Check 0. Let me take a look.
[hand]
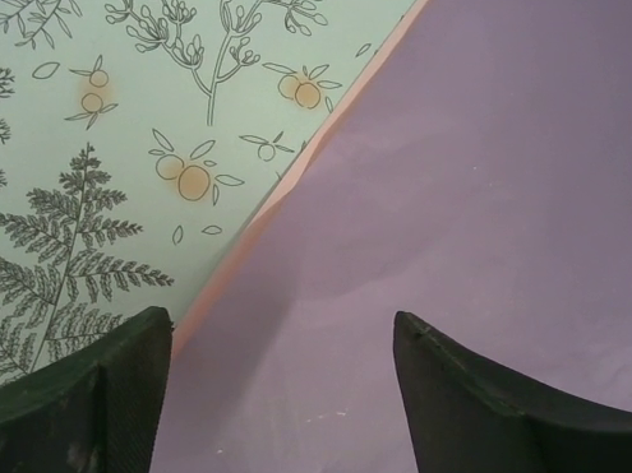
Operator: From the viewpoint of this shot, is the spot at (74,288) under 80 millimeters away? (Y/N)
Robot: N
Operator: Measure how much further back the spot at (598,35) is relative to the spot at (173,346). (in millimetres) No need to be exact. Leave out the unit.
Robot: 96
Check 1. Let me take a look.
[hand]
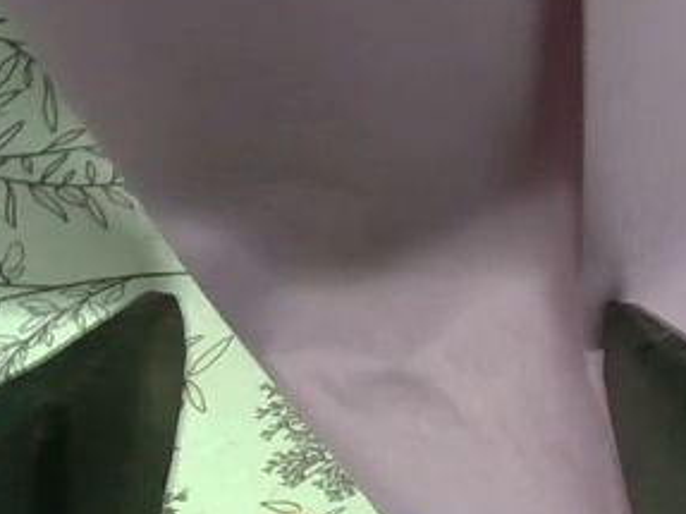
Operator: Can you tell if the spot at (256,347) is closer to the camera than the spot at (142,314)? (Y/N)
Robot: N
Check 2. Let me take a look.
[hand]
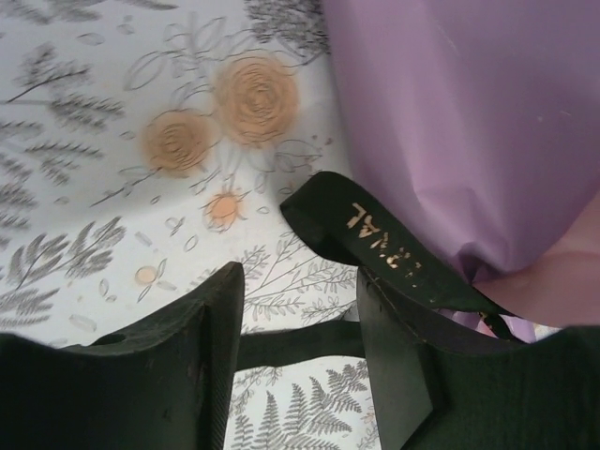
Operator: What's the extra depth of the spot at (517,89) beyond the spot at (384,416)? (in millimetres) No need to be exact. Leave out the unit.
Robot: 56
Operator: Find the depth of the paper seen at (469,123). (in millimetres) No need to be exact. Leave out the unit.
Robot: 151
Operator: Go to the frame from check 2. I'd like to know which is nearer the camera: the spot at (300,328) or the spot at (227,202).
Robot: spot at (227,202)
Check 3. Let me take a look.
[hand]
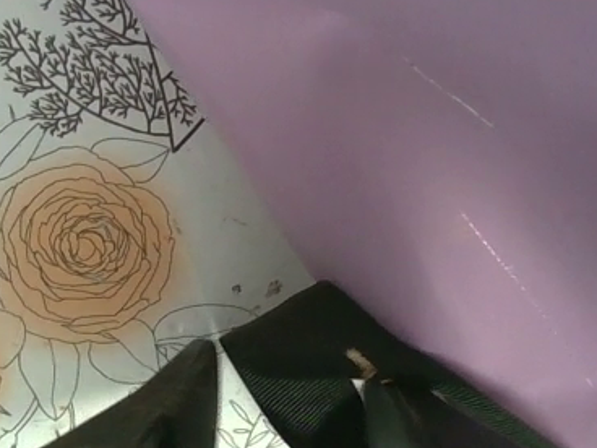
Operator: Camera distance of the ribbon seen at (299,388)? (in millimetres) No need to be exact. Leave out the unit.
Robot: 149
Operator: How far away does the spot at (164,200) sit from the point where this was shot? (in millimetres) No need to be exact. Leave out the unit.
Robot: 140
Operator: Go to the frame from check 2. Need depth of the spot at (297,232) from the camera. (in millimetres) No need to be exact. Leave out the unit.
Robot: 200
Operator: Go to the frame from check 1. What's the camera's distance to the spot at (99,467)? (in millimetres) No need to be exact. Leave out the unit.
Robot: 109
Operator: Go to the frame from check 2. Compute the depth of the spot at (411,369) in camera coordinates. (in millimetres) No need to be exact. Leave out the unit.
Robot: 70
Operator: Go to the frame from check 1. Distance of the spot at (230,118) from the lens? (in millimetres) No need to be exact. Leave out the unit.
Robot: 134
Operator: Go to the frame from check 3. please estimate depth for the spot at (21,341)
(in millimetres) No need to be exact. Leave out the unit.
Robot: 136
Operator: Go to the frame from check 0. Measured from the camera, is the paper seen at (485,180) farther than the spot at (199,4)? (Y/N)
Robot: Y
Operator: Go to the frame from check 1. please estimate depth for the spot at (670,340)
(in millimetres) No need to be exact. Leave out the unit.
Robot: 118
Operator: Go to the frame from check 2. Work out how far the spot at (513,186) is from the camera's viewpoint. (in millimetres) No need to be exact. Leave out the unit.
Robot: 166
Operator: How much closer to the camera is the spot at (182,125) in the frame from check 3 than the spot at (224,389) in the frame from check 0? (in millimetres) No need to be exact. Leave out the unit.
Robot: 33
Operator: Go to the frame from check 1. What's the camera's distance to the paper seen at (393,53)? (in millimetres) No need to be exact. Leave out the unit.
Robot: 134
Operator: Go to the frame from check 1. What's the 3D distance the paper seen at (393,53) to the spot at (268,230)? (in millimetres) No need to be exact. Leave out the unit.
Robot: 34
